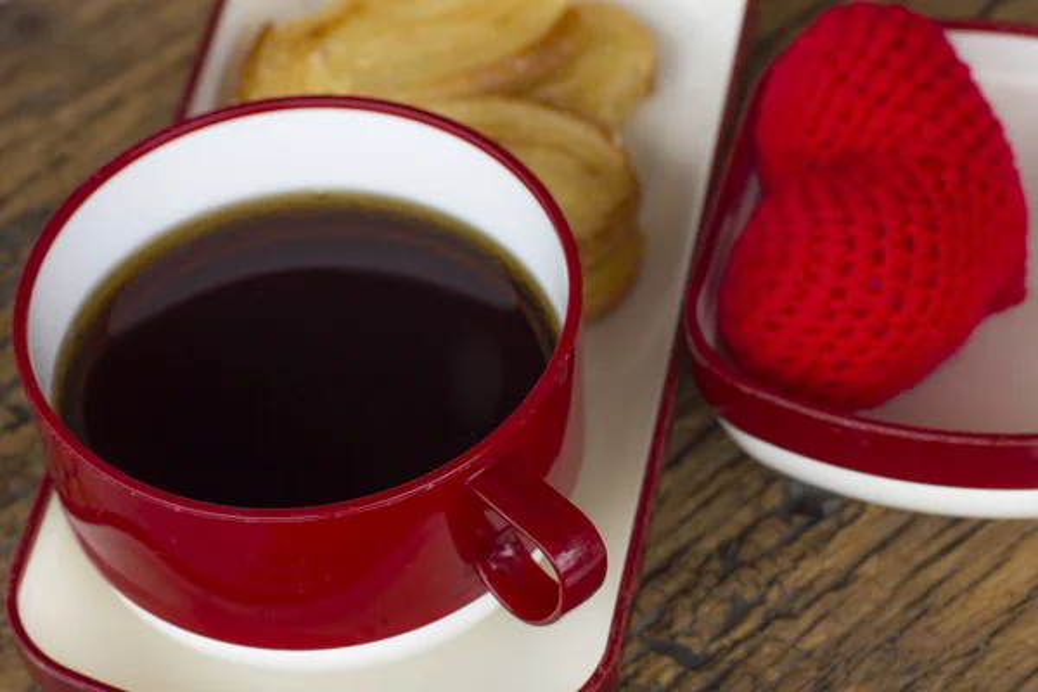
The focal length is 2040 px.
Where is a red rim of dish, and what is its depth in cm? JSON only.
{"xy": [272, 108], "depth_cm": 35.0}
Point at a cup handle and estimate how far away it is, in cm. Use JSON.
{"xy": [547, 537], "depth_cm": 29.2}
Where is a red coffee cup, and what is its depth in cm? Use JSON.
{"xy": [341, 540], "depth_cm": 30.0}
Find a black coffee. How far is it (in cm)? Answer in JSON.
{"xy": [301, 350], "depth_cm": 34.9}
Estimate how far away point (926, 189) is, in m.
0.344
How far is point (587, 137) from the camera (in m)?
0.384
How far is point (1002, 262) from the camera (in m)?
0.355
